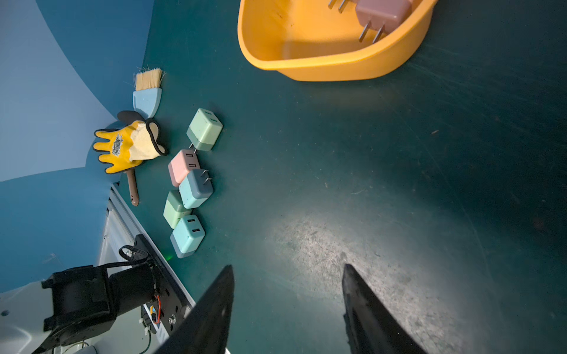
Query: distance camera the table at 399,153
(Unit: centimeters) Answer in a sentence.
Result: I'd say 16.9 cm.
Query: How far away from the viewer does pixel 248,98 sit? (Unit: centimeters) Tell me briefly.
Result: Around 27.1 cm.
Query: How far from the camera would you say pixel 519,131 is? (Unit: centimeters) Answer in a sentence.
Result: The depth is 13.2 cm.
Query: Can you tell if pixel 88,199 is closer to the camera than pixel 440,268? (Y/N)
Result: N
